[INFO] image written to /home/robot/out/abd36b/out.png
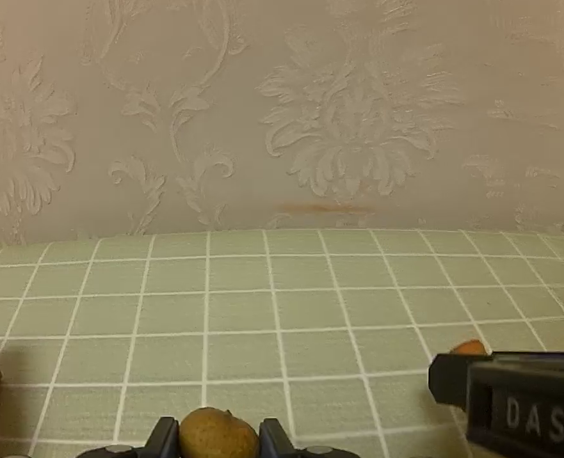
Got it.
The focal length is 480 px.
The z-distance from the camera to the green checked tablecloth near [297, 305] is 258 millimetres.
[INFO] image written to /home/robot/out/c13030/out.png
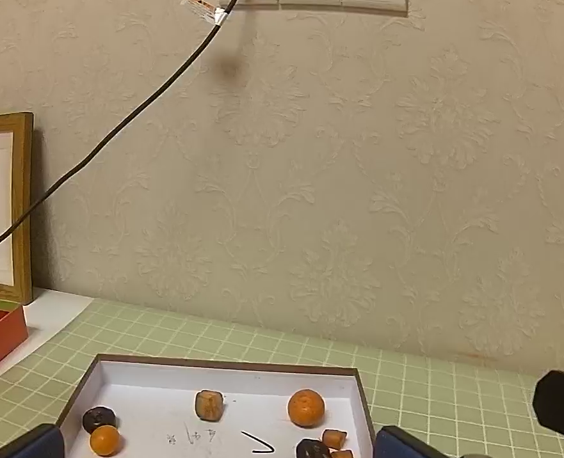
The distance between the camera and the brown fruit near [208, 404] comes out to 499 millimetres.
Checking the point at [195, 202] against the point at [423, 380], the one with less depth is the point at [423, 380].
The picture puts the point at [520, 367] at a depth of 665 millimetres.
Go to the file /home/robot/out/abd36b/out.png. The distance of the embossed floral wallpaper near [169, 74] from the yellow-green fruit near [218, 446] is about 246 millimetres.
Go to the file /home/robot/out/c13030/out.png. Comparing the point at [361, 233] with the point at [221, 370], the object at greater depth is the point at [361, 233].
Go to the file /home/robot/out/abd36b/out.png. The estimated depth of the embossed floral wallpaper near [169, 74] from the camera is 300 millimetres.
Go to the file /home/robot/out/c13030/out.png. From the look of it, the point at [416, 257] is 670 millimetres from the camera.
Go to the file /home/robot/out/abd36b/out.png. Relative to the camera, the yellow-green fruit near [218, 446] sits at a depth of 127 millimetres.
